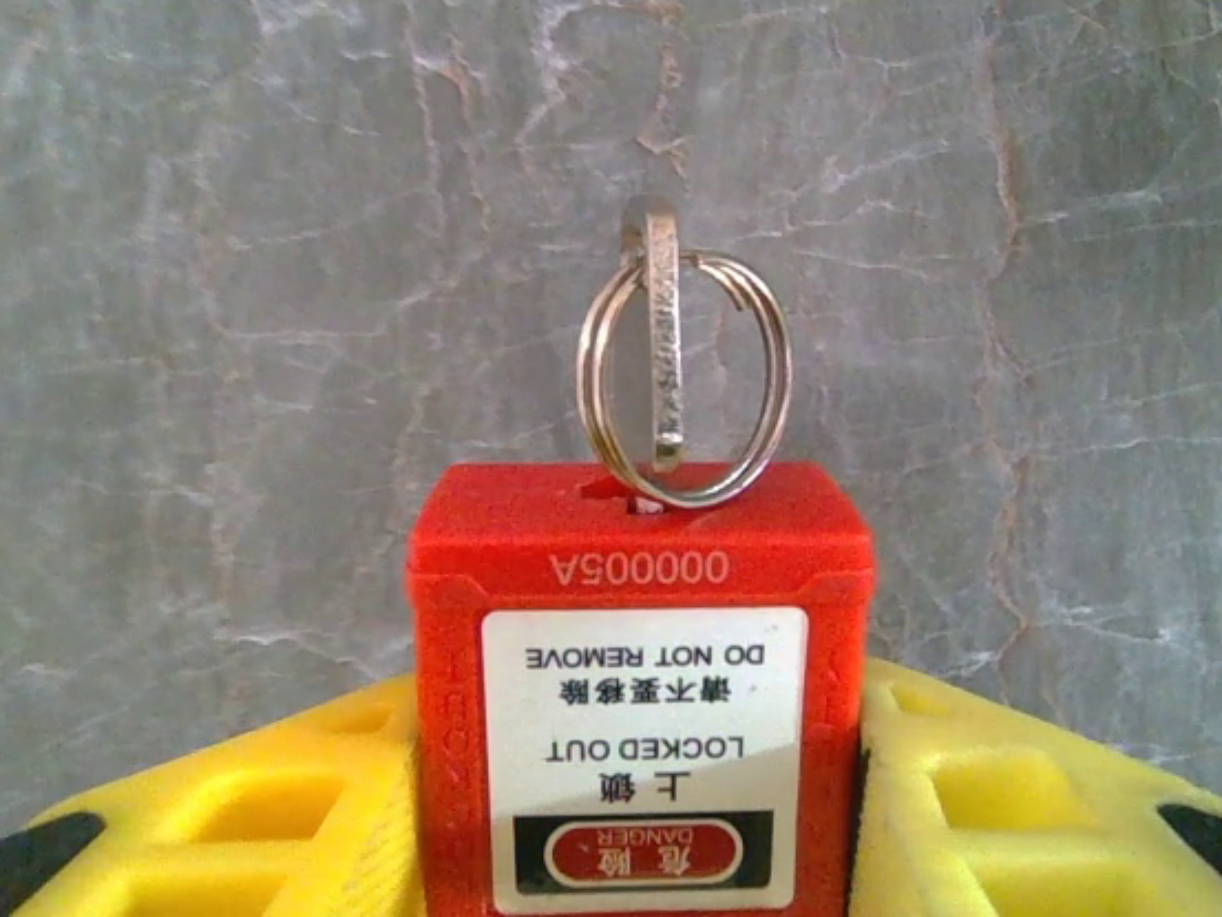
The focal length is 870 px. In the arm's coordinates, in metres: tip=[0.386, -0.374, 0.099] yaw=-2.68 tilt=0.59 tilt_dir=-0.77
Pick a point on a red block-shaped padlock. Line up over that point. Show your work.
Red block-shaped padlock: at (641, 597)
Going straight down, the gripper lands at: (645, 710)
Gap right in the picture ≈ 0.005 m
Gap up in the picture ≈ 0.015 m
Picture right, in the arm's axes = (cos(yaw), sin(yaw)) = (cos(-2.68), sin(-2.68)) = (-0.895, -0.445)
Picture up, in the arm's axes = (-sin(yaw), cos(yaw)) = (0.445, -0.895)
Move = gap right × picture right + gap up × picture up = 0.005 × (-0.895, -0.445) + 0.015 × (0.445, -0.895) = (0.002, -0.016) m
Goal = tip + move = (0.386, -0.374) + (0.002, -0.016) = (0.388, -0.390) m
Distance to move = √(0.002² + (-0.016)²) = 0.016 m
Lined up already (within 0.02 m)? 0.016 < 0.02, so yes
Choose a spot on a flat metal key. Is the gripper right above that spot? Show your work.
Flat metal key: at (661, 354)
Going straight down, the gripper lands at: (645, 710)
Gap right in the picture ≈ 0.008 m
Gap up in the picture ≈ 0.035 m
Picture right, in the arm's axes = (cos(yaw), sin(yaw)) = (cos(-2.68), sin(-2.68)) = (-0.895, -0.445)
Picture up, in the arm's axes = (-sin(yaw), cos(yaw)) = (0.445, -0.895)
Move = gap right × picture right + gap up × picture up = 0.008 × (-0.895, -0.445) + 0.035 × (0.445, -0.895) = (0.008, -0.035) m
Goal = tip + move = (0.386, -0.374) + (0.008, -0.035) = (0.394, -0.409) m
Distance to move = √(0.008² + (-0.035)²) = 0.036 m
Lined up (within 0.02 m)? 0.036 ≥ 0.02, so no
